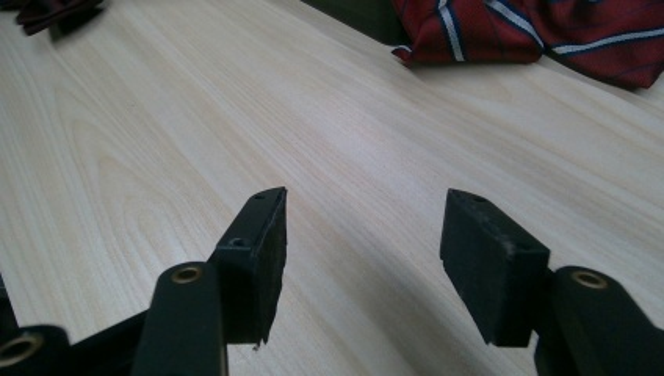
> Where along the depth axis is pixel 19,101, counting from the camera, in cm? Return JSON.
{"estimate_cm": 23.2}
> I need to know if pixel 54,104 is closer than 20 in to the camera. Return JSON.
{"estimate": true}
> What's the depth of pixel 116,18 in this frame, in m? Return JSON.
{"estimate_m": 0.256}
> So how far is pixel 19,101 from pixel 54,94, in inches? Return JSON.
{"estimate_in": 1.1}
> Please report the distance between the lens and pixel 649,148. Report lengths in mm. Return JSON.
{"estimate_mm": 142}
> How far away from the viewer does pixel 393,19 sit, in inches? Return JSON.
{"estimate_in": 7.2}
